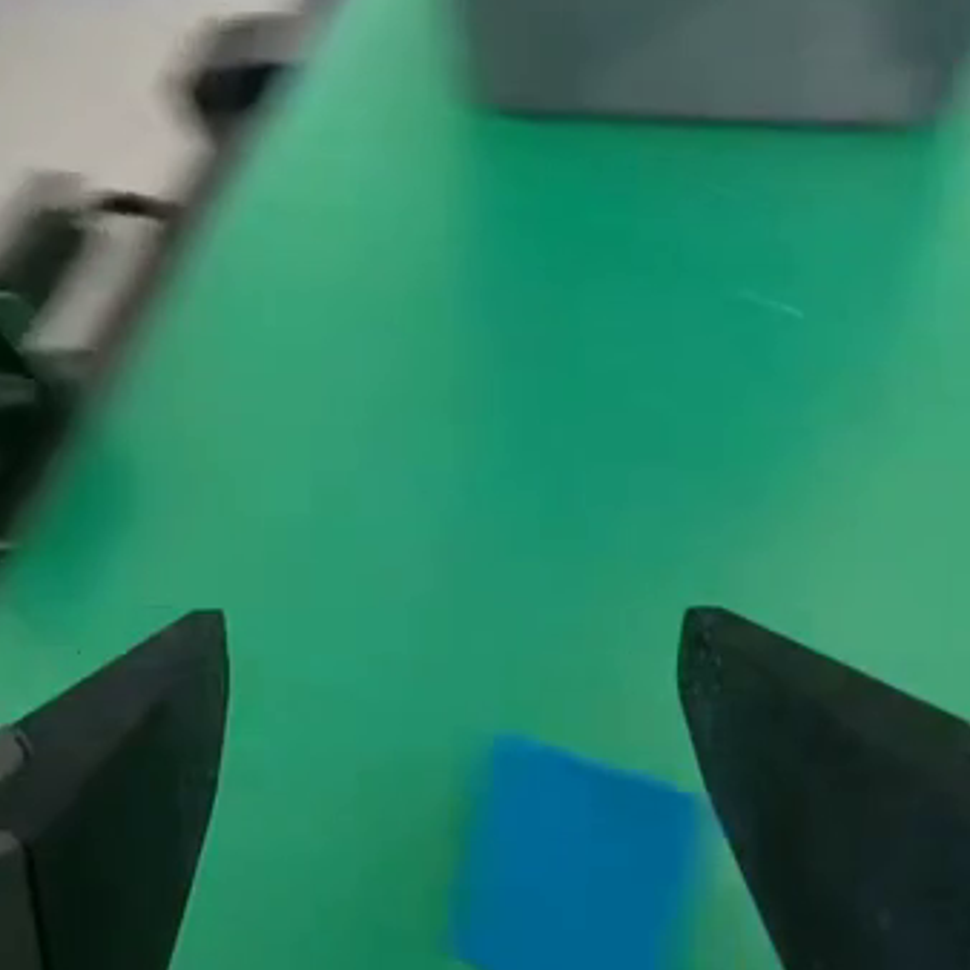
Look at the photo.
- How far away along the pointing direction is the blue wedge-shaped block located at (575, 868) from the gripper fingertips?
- Around 2.6 centimeters forward.
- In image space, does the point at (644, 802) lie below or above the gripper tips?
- The point at (644, 802) appears below the gripper tips in the camera image.
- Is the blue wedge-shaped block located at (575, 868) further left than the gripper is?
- No.
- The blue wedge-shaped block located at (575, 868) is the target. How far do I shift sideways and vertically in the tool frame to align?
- Shift 2.5 centimeters right and 5.7 centimeters down.
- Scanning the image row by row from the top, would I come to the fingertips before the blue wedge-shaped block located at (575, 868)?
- Yes.
